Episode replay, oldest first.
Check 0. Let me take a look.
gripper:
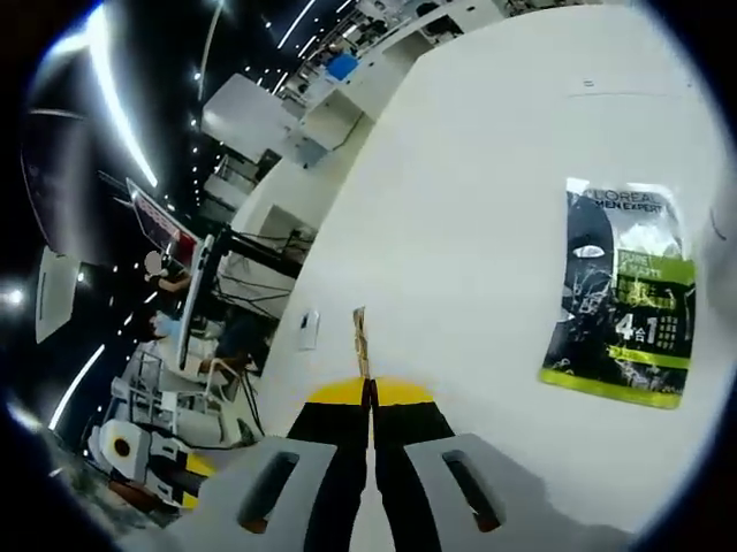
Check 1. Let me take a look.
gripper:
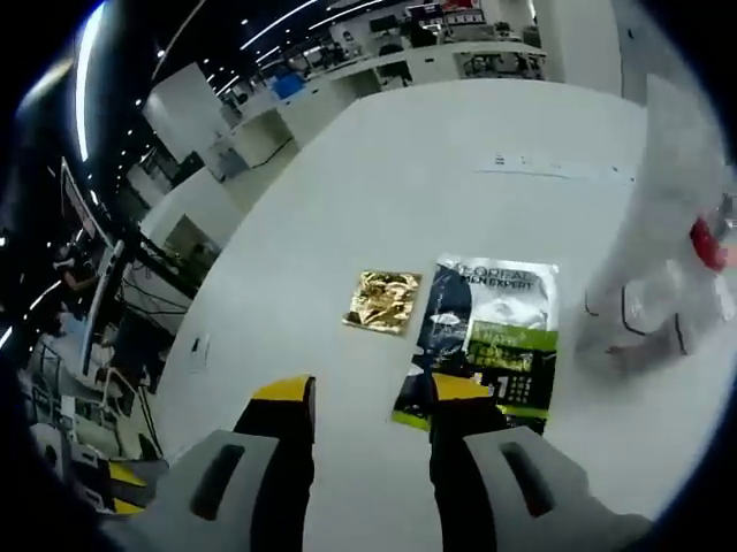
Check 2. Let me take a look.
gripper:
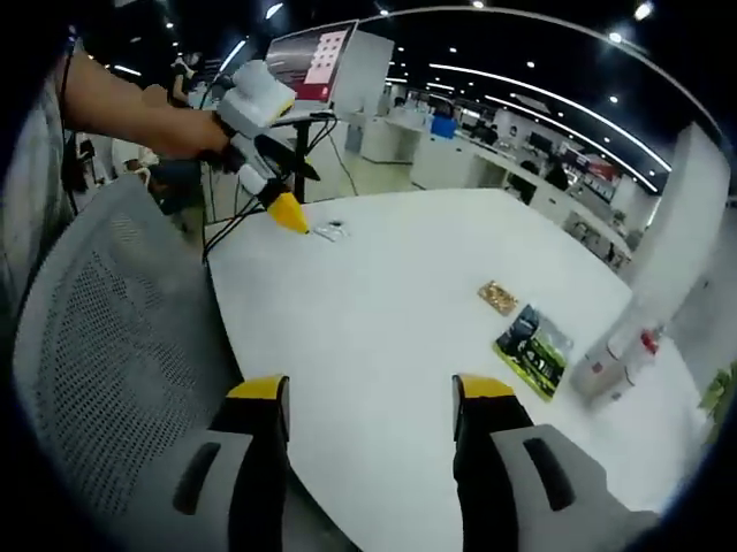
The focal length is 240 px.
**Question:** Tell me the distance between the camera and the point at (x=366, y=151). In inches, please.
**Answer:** 138.5

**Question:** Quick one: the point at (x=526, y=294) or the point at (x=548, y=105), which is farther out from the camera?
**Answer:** point at (x=548, y=105)

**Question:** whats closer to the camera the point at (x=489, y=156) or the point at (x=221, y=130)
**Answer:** point at (x=221, y=130)

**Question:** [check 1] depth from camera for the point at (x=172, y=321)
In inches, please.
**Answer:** 51.5

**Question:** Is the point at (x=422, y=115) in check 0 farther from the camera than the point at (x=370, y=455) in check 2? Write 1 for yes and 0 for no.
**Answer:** 1

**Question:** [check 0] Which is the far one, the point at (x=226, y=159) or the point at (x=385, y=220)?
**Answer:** point at (x=226, y=159)

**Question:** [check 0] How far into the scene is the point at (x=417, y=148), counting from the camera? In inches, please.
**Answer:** 13.5

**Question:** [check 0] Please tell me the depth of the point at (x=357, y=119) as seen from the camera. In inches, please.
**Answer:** 128.4

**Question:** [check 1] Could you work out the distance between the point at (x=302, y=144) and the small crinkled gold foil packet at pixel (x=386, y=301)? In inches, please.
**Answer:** 119.3

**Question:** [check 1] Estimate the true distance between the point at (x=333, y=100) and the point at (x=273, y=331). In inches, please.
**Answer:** 100.5

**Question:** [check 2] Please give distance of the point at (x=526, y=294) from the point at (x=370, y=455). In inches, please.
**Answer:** 14.8

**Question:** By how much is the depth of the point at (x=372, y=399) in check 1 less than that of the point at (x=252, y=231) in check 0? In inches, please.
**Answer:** 56.5

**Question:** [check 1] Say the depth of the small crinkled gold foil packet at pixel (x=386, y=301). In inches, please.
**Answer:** 9.2

